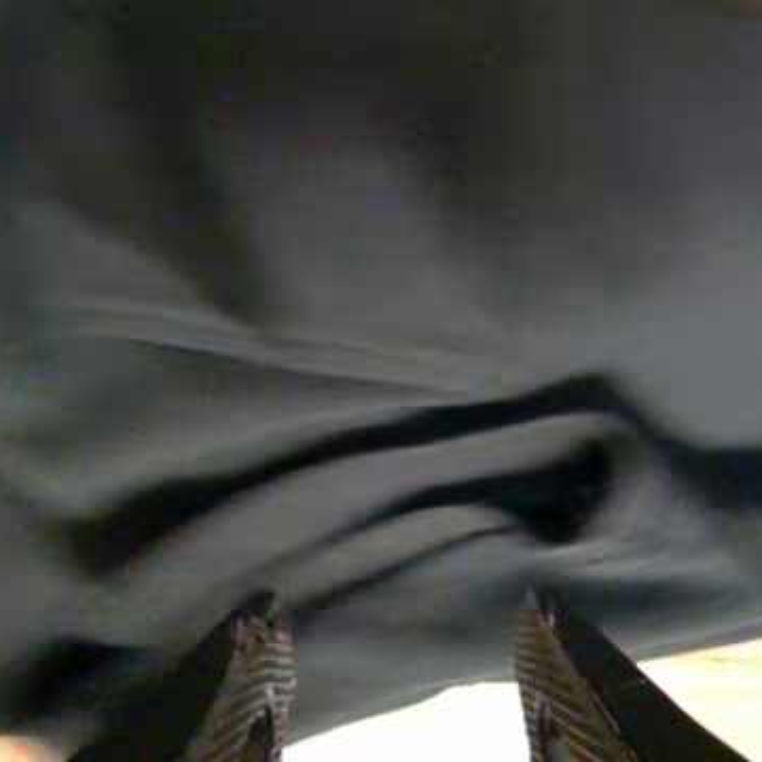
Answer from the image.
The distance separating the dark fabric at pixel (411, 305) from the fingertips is 8.6 centimeters.
